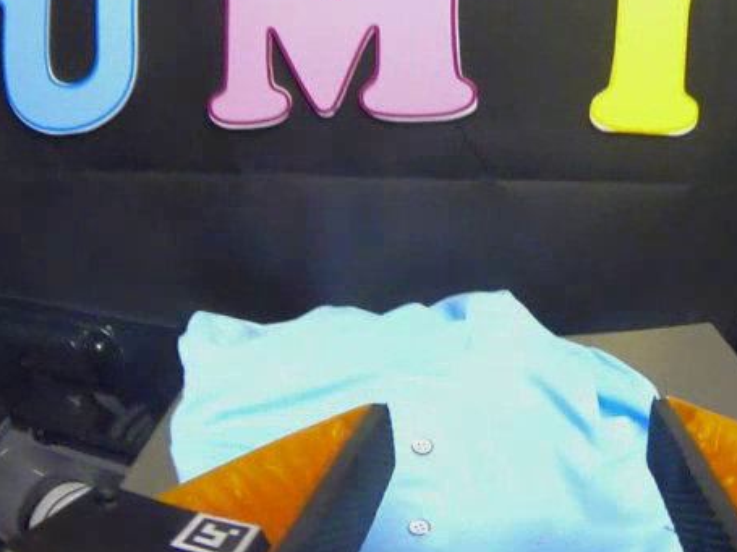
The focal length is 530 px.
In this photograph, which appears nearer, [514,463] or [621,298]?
[514,463]

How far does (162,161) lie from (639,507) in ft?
2.40

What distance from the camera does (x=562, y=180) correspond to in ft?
2.21

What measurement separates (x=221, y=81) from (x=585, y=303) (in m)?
0.65

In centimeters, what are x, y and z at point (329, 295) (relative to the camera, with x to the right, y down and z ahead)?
(-5.9, 3.4, 79.4)

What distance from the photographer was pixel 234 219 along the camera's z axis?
74.9 cm

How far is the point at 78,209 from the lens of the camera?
30.44 inches

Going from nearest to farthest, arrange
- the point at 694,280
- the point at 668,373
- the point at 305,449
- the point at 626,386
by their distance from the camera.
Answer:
1. the point at 305,449
2. the point at 626,386
3. the point at 668,373
4. the point at 694,280

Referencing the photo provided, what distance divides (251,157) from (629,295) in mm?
612

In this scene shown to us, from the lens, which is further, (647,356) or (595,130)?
(595,130)

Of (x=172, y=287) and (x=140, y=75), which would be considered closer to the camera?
(x=140, y=75)

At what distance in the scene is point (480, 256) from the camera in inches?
29.17

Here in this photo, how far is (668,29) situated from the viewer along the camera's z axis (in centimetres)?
55.1

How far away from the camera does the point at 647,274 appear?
2.420ft

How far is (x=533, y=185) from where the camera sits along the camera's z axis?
0.68 m

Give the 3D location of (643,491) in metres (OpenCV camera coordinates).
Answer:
(0.117, 0.123, 0.208)

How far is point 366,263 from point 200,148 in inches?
11.86

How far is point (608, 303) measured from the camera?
30.34 inches

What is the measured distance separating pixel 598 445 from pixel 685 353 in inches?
5.96

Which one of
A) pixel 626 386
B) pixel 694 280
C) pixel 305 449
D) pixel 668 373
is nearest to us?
pixel 305 449

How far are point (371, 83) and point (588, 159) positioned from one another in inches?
12.49

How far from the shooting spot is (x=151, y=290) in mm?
828

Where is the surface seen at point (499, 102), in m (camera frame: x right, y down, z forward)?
(0.163, -0.255, 0.632)
